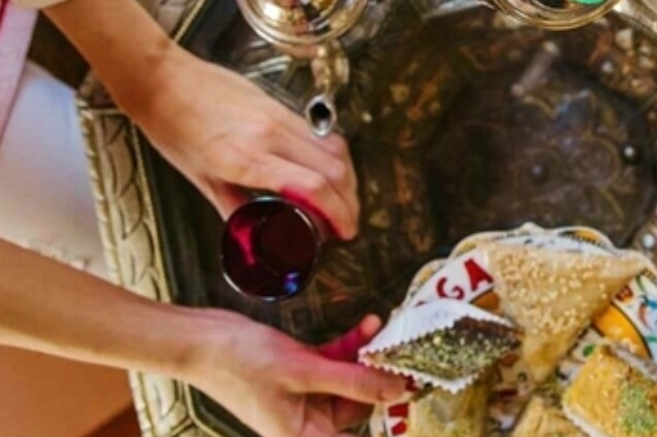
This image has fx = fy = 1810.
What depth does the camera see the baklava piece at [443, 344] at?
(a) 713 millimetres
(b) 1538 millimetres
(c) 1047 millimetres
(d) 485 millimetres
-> (c) 1047 millimetres
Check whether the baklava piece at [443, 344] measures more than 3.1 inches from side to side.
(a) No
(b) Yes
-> (a) No
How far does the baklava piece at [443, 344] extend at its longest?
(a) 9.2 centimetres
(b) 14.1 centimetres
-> (a) 9.2 centimetres
